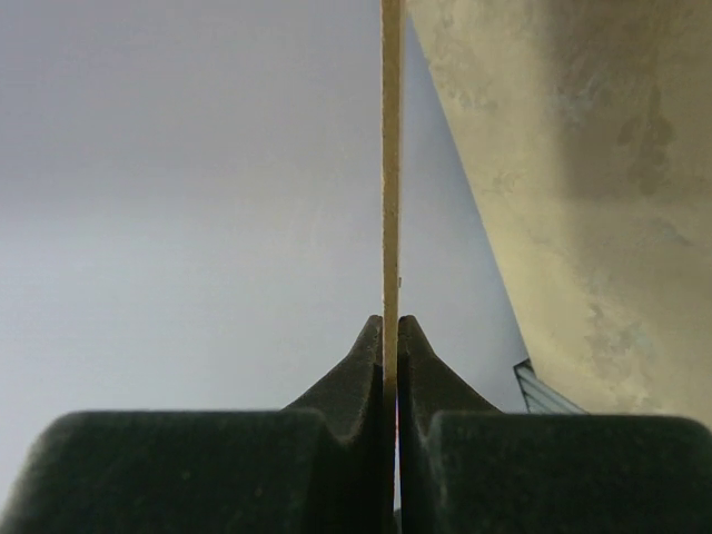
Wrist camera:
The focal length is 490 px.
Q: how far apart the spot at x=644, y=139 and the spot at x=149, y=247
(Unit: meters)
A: 0.488 m
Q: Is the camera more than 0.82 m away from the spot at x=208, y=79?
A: no
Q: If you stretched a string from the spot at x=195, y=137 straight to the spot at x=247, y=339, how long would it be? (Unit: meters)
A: 0.238 m
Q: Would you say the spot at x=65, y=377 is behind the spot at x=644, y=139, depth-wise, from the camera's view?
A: yes
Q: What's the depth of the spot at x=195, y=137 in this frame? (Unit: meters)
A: 0.542 m
